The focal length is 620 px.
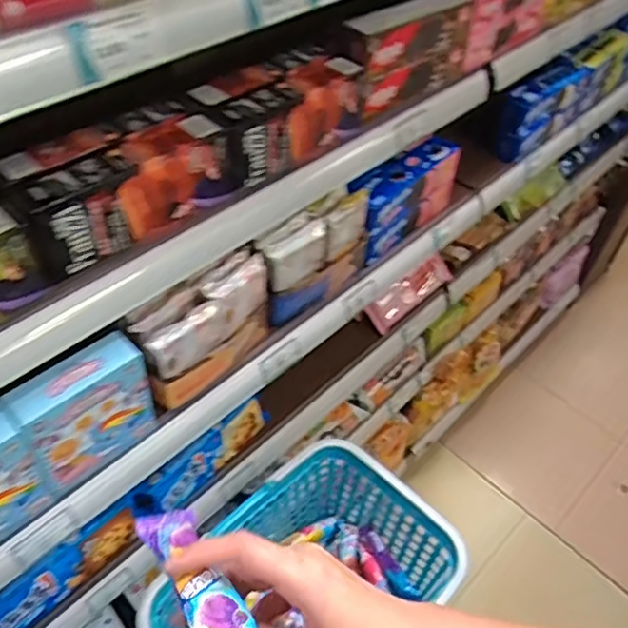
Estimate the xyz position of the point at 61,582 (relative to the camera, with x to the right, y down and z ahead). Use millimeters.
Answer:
(-301, 320, 740)

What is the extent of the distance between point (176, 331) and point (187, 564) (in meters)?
0.313

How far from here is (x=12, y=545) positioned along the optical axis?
59.7cm

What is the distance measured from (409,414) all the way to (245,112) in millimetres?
925

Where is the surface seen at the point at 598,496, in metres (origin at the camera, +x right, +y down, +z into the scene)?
(0.736, 0.471, 1.605)

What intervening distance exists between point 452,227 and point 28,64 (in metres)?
0.674

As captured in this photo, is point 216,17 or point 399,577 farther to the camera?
point 399,577

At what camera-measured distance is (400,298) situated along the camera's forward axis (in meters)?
1.107

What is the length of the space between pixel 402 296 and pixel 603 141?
93.8 cm

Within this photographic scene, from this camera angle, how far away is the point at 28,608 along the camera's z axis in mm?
720

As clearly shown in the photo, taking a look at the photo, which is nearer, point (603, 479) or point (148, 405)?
point (148, 405)

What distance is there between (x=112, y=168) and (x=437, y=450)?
131.6 centimetres

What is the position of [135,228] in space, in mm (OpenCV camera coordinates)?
(-166, -79, 579)

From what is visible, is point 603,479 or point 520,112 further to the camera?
point 603,479

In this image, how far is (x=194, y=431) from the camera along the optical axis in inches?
29.51

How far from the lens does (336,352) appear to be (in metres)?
1.053

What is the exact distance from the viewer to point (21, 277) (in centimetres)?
50.5

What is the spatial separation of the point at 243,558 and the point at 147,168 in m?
0.351

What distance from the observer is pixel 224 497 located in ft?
2.944

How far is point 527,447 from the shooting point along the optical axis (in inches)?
69.44

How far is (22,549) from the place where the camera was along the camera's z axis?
1.976 ft

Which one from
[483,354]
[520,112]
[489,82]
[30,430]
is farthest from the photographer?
[483,354]

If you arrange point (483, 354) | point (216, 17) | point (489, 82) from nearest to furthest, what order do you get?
point (216, 17)
point (489, 82)
point (483, 354)
